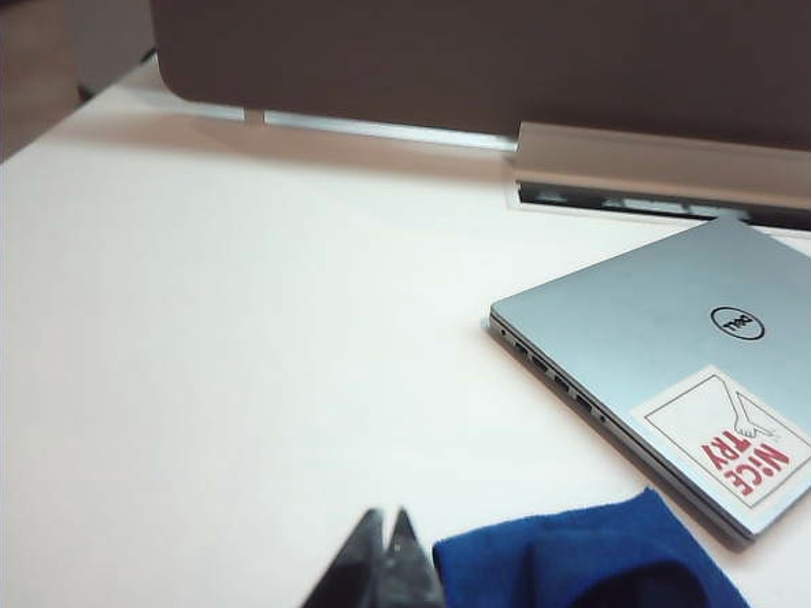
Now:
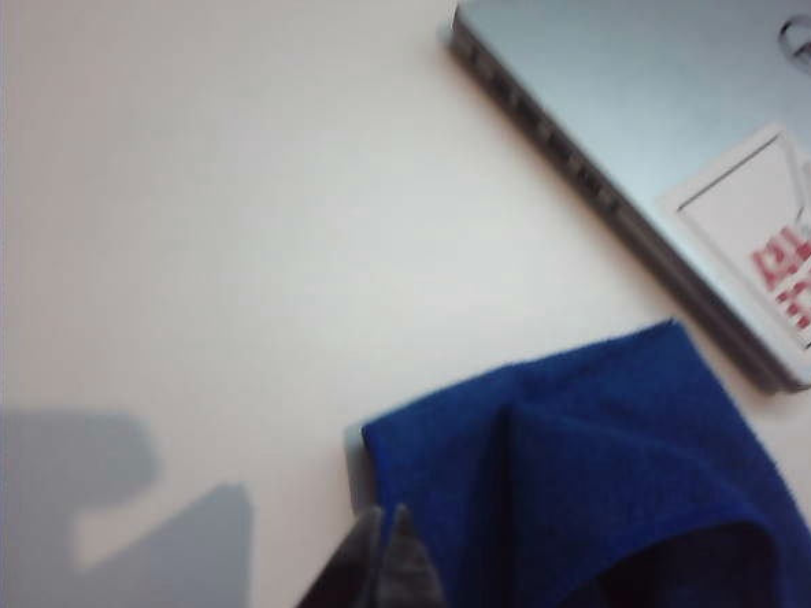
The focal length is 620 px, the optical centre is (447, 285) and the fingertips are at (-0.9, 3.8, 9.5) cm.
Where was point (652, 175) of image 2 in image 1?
[626, 397]
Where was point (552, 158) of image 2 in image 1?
[558, 391]
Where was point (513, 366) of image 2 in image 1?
[536, 516]
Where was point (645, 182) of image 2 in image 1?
[621, 400]
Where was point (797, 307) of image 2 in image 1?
[741, 480]
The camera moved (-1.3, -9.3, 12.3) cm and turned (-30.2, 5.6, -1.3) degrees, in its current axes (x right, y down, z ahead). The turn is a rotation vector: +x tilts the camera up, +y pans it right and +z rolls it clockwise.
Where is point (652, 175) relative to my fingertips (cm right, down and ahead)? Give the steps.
Match in image 1: (626, 397)
Lens distortion: small
Corrected for the turn = (626, 397) rotated by (30.2, -5.6, 1.3) degrees = (568, 64)
Disparity in y = 64 − 175 = -111 px
Pixels from centre = 64 − 285 = -221 px
Depth = (focal length × move down − pixels from centre × move ahead) / disparity = (620 × (-9.3) − (-221) × 12.3) / (-111) = (-5766 − (-2718.3)) / (-111) = -3047.7 / (-111) = 27.5 cm
Right of the camera = (x − centre x) × depth / focal length = (652 − 447) × 27.5 / 620 = 9.1 cm
Down from the camera = (y − centre y) × depth / focal length = (175 − 285) × 27.5 / 620 = -4.9 cm
Offset = (right, down, depth) − fingertips = (9.1, -4.9, 27.5) − (-0.9, 3.8, 9.5) = (10.0, -8.7, 18.0) cm
Between the fingers? no
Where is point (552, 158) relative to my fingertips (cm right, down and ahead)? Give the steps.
Match in image 1: (558, 391)
Lens distortion: small
Corrected for the turn = (558, 391) rotated by (30.2, -5.6, 1.3) degrees = (500, 56)
Disparity in y = 56 − 158 = -102 px
Pixels from centre = 56 − 285 = -229 px
Depth = (focal length × move down − pixels from centre × move ahead) / disparity = (620 × (-9.3) − (-229) × 12.3) / (-102) = (-5766 − (-2816.7)) / (-102) = -2949.3 / (-102) = 28.9 cm
Right of the camera = (x − centre x) × depth / focal length = (552 − 447) × 28.9 / 620 = 4.9 cm
Down from the camera = (y − centre y) × depth / focal length = (158 − 285) × 28.9 / 620 = -5.9 cm
Offset = (right, down, depth) − fingertips = (4.9, -5.9, 28.9) − (-0.9, 3.8, 9.5) = (5.8, -9.7, 19.4) cm
Between the fingers? no
